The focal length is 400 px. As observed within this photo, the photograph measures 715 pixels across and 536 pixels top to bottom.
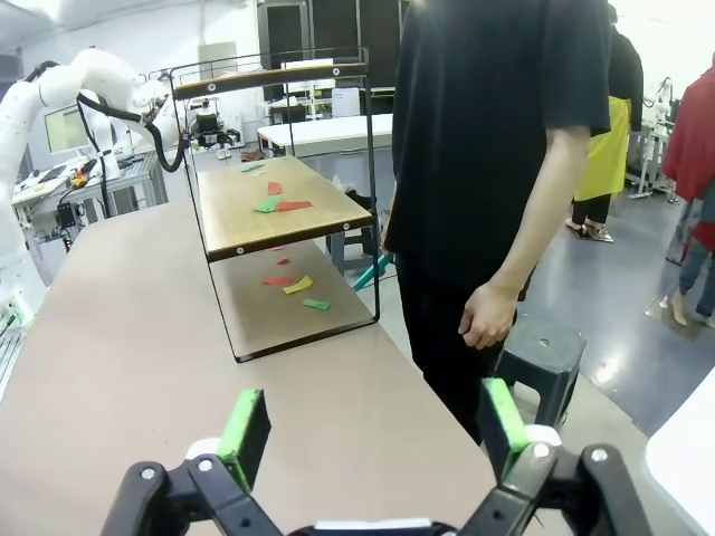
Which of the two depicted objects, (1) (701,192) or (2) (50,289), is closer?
(2) (50,289)

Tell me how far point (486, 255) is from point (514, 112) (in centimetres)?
24.5

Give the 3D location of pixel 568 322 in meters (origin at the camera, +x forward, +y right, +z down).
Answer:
(1.828, 1.053, 0.219)

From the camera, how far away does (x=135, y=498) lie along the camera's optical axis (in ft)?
0.252

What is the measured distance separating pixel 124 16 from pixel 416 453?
719.7 cm

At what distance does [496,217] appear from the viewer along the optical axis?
0.623 m

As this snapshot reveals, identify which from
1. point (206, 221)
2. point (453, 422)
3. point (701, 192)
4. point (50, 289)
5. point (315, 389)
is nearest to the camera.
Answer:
point (453, 422)

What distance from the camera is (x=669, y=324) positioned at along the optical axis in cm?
169.4

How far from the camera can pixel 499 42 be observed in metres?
0.487

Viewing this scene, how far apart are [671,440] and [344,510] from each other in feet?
1.209

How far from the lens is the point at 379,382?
46.5cm

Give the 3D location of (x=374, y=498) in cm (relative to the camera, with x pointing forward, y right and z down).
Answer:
(33.2, 1.5, 20.2)

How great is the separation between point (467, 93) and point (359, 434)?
49.7 cm

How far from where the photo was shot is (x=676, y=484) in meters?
0.281

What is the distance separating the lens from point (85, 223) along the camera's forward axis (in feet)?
7.970

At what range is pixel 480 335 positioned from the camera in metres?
0.617

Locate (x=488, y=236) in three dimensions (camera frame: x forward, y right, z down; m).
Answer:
(0.644, 0.217, -0.071)

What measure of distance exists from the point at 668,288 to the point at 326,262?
2.349 meters

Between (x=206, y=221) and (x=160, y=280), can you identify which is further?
(x=160, y=280)

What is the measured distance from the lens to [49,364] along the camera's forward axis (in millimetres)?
493

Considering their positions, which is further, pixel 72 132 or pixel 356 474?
pixel 72 132

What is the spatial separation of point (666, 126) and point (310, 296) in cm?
448.4

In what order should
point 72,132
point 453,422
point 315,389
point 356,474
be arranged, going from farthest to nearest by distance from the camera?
point 72,132
point 315,389
point 453,422
point 356,474
